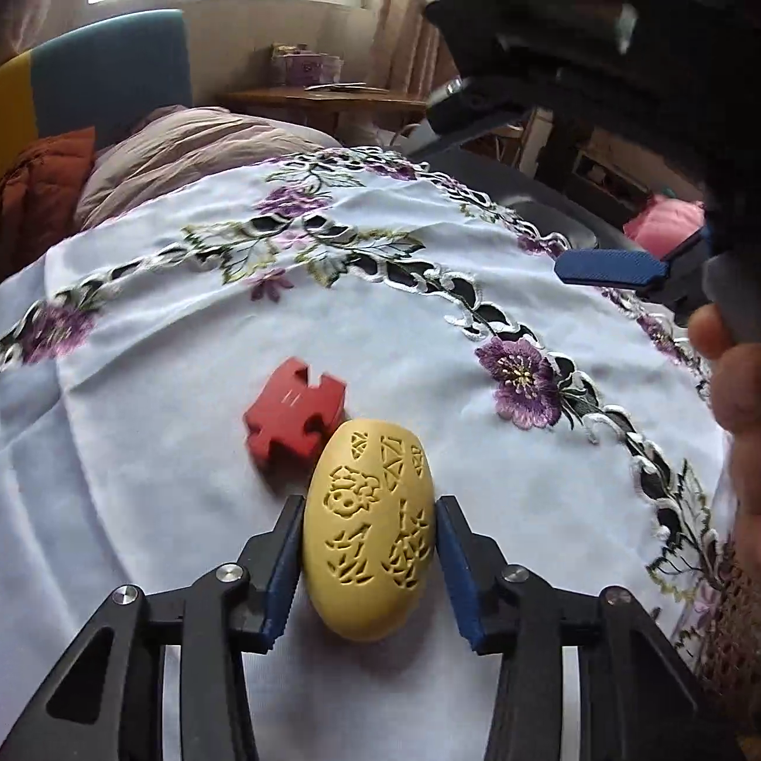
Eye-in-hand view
Input: Hey, how would you shift the yellow carved egg at x=370, y=497 so it ends up where the cloth at x=87, y=469 is? Use the camera's left/right, up/down and forward/back.
Output: 12.1 centimetres left / 0.0 centimetres up / 1.5 centimetres forward
Input: Compared with 2 centimetres, is the yellow carved egg wider?
Output: Yes
